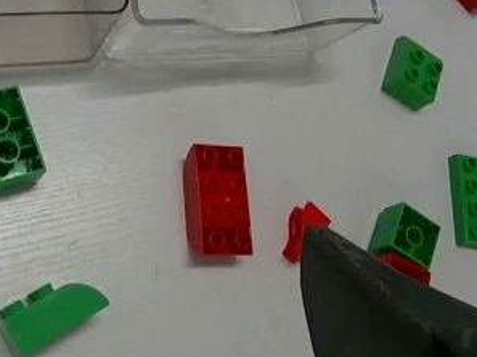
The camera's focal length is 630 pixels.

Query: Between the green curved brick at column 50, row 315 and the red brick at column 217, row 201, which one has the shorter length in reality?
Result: green curved brick
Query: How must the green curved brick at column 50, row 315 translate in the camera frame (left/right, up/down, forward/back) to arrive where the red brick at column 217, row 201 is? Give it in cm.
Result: right 8.4, up 4.9, forward 6.1
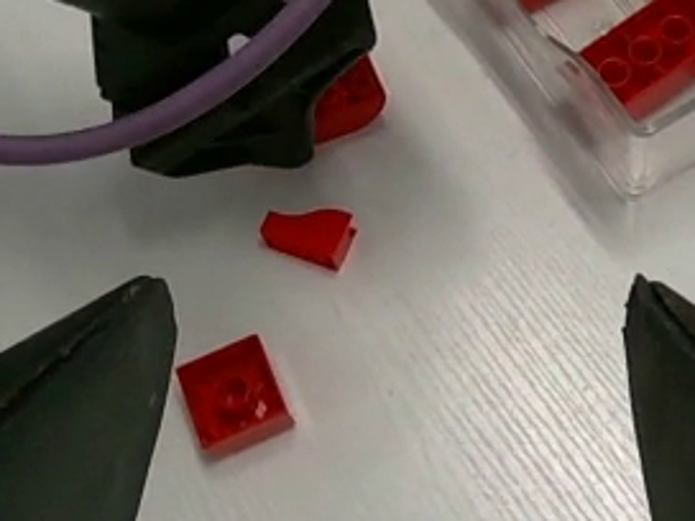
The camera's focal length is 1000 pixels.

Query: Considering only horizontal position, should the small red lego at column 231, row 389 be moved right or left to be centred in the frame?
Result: right
